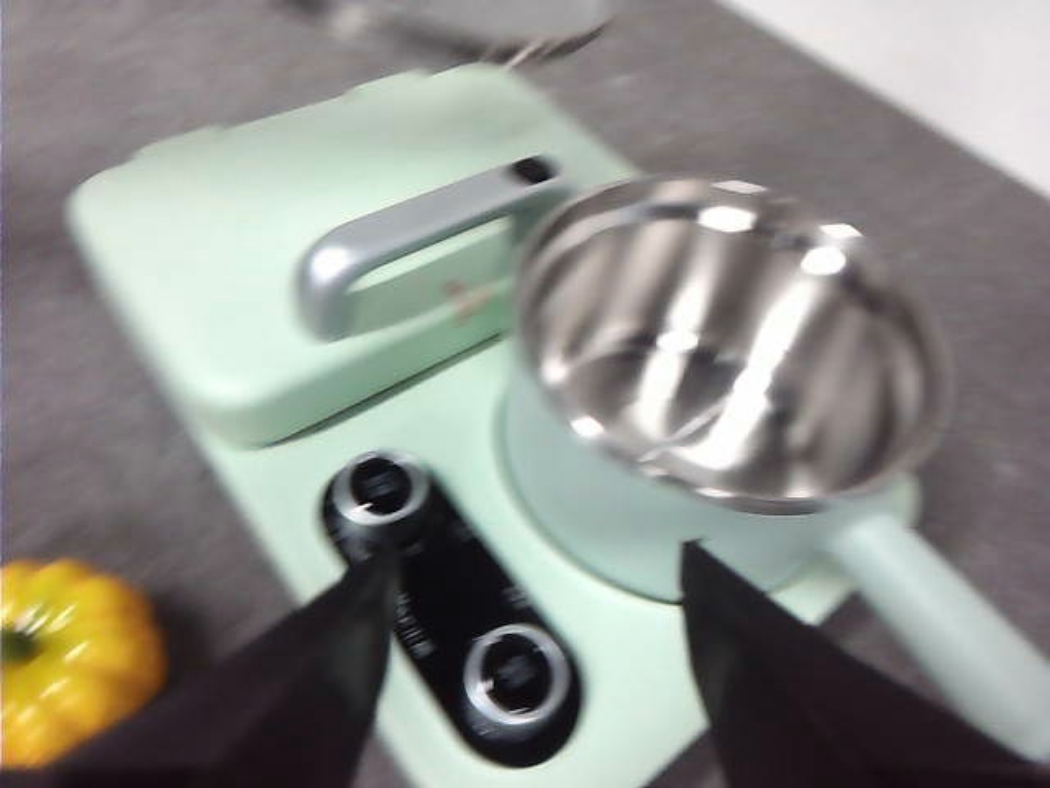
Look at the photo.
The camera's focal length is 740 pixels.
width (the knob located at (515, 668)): 0.035 meters
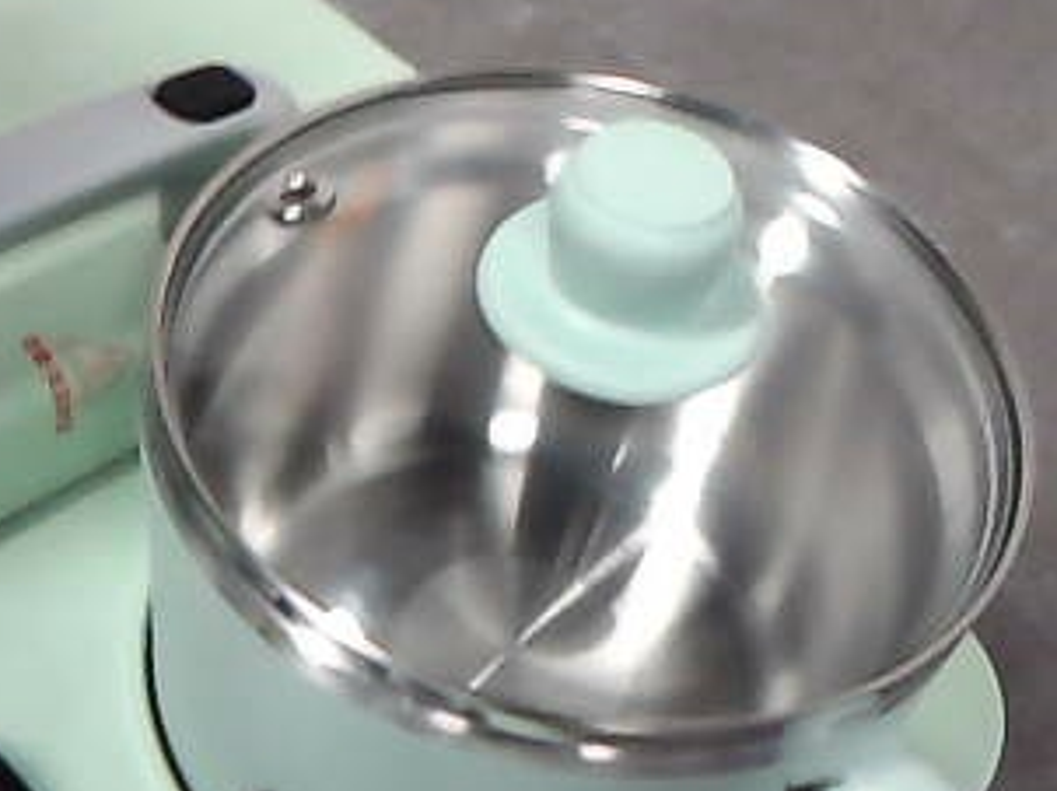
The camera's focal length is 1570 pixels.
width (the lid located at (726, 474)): 0.154 meters
